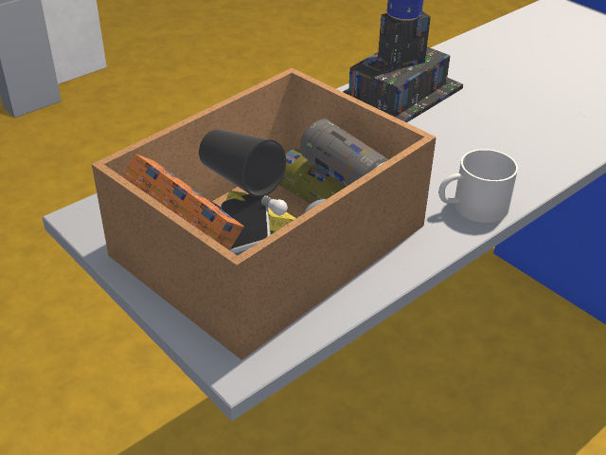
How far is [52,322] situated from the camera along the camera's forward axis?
2323mm

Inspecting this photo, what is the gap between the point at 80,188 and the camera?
282.7 centimetres

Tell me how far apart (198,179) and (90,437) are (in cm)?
101.3

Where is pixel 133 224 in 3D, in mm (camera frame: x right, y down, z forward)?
(-235, -5, 1120)

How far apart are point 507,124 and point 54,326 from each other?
1.427 metres

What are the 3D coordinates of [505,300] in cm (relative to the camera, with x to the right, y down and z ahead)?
(60.6, 22.0, 241.9)

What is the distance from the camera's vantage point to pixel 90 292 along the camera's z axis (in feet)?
7.948

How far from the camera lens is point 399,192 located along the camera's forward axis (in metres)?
1.189

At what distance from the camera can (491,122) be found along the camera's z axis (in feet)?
5.086

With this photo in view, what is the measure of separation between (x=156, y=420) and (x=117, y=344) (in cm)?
29.6

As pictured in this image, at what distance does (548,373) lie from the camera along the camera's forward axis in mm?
2201

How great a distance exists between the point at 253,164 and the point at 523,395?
125.8cm

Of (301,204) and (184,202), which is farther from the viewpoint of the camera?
(301,204)

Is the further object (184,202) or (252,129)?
(252,129)

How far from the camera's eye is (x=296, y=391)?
214.3cm

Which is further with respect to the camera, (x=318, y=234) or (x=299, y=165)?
(x=299, y=165)

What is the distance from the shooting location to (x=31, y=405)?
2.095 m
